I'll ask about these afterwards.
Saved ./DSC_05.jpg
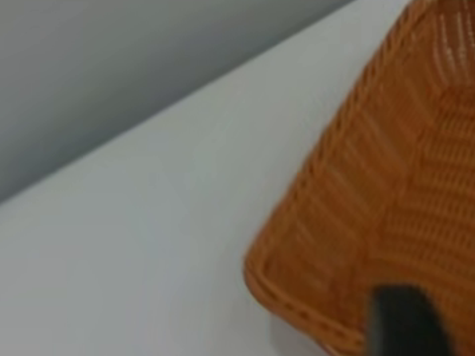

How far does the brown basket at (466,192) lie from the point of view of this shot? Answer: 583 millimeters
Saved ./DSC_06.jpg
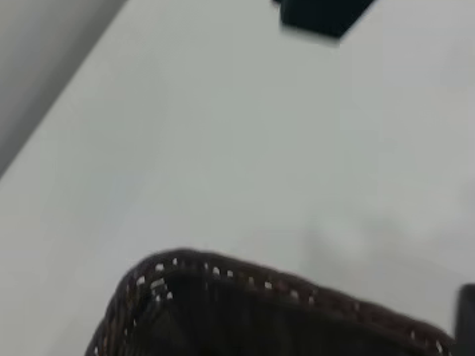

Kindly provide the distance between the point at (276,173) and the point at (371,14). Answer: 198 millimeters
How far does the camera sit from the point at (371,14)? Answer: 771 millimeters
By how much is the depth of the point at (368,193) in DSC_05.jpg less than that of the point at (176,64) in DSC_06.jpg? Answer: 197 millimeters
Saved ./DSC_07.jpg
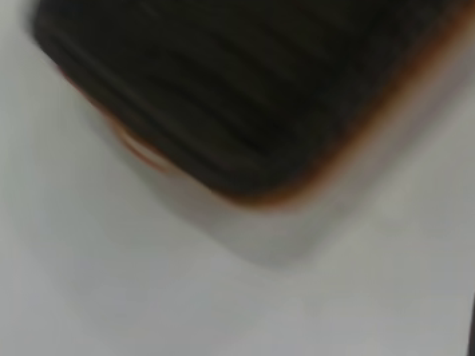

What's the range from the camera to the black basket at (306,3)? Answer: 494 millimeters
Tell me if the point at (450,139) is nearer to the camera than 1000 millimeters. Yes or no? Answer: yes
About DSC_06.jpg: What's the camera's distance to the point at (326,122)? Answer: 706 millimeters
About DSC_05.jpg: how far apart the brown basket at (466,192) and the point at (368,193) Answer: 68 millimeters
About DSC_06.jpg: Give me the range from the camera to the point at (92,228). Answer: 685 millimeters
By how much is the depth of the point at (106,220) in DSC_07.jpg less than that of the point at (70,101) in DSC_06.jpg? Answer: 247 millimeters
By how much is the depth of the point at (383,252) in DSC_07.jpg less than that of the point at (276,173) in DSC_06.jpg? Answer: 191 millimeters
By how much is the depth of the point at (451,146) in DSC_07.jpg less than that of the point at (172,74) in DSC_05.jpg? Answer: 263 millimeters
